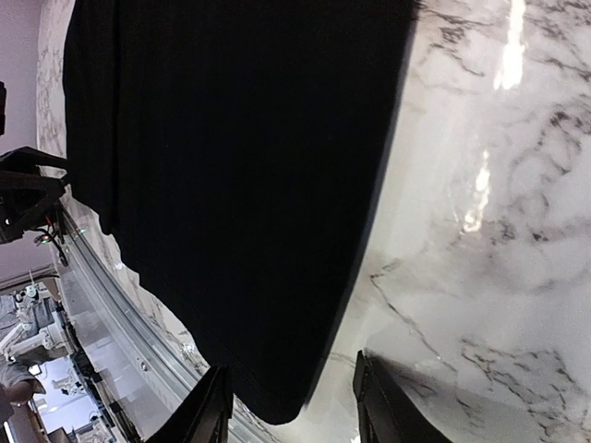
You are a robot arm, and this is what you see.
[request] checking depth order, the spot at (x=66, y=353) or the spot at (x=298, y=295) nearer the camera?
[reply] The spot at (x=298, y=295)
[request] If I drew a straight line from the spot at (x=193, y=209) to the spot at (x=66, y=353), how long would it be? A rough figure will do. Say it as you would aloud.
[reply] One hundred fifty-five centimetres
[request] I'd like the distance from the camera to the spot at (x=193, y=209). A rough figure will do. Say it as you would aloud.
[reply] Thirteen centimetres
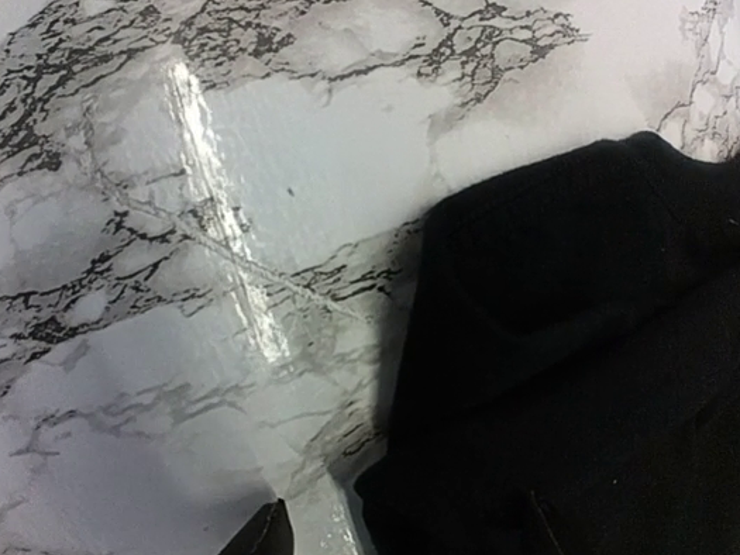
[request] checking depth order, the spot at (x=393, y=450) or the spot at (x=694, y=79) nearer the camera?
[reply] The spot at (x=393, y=450)
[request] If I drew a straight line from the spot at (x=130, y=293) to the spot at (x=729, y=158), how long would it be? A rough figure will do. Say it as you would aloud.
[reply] Twenty-four centimetres
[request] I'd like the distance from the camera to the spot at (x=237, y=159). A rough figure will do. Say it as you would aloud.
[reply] Nine centimetres
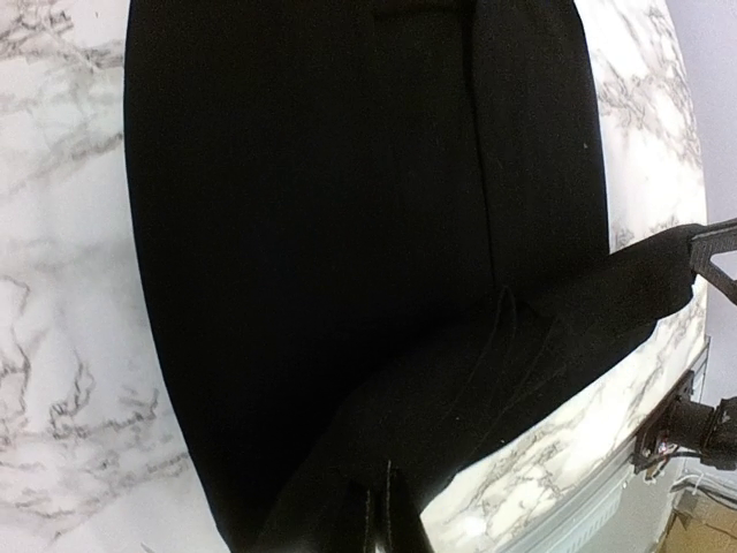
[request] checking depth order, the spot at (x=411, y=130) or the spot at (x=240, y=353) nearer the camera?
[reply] The spot at (x=240, y=353)
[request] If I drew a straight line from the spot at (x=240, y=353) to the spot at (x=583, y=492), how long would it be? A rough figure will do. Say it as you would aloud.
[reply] Thirty-four centimetres
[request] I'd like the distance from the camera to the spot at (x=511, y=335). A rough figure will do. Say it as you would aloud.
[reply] Seventeen centimetres
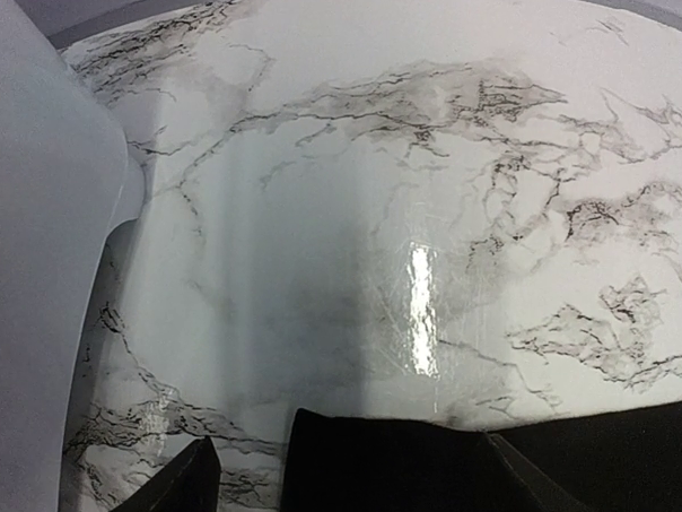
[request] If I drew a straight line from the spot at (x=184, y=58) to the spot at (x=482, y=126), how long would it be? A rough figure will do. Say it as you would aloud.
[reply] Thirteen centimetres
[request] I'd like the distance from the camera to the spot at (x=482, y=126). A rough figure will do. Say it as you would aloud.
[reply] Thirteen centimetres
